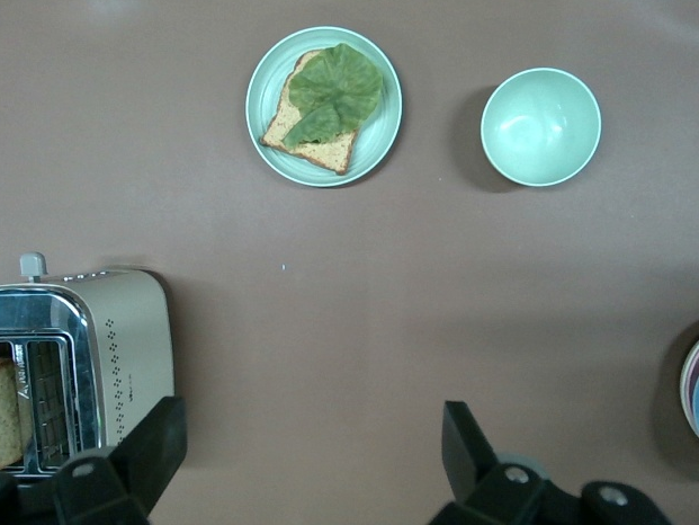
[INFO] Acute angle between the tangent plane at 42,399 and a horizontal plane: 33 degrees
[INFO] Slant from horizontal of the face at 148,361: 89 degrees
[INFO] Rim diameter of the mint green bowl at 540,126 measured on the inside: 12.1 cm
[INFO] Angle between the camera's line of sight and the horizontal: 84 degrees
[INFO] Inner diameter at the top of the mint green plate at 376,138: 18.8 cm
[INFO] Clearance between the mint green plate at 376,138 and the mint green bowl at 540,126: 9.7 cm
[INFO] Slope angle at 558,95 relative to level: 50 degrees
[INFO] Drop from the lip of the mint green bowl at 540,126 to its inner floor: 3.9 cm
